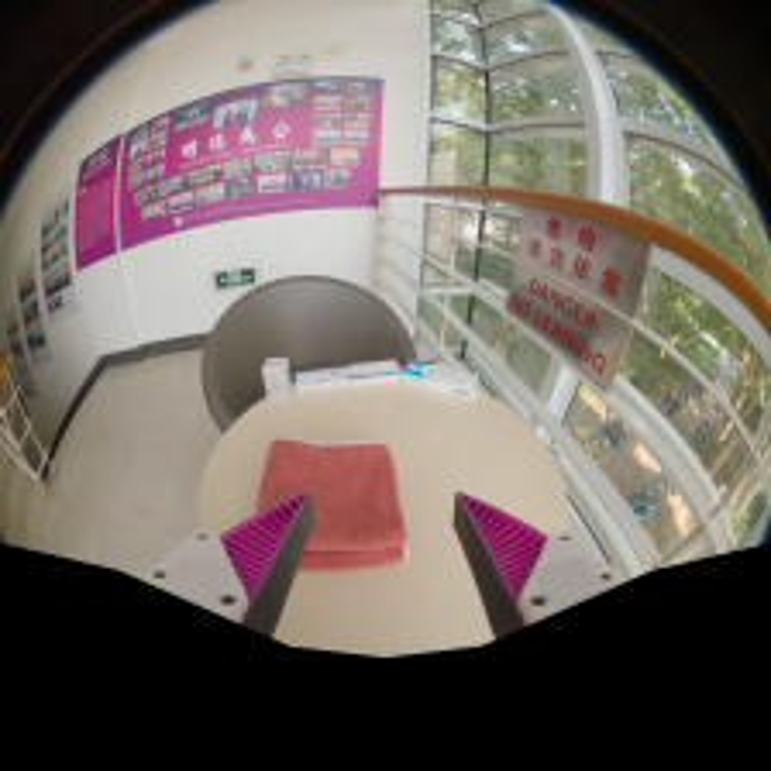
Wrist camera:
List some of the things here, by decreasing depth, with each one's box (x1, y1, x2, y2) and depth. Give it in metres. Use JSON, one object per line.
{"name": "green exit sign", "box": [213, 268, 255, 289], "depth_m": 2.061}
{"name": "gray chair", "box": [203, 275, 416, 430], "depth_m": 1.178}
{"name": "small white box", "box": [403, 361, 478, 399], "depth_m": 0.636}
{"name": "small white box", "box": [348, 361, 403, 386], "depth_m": 0.634}
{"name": "small white box", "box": [296, 368, 348, 392], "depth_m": 0.618}
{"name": "small white box", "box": [262, 358, 289, 399], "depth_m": 0.542}
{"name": "metal danger sign", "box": [506, 210, 651, 389], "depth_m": 0.514}
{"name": "red folded towel", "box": [258, 441, 406, 571], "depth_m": 0.328}

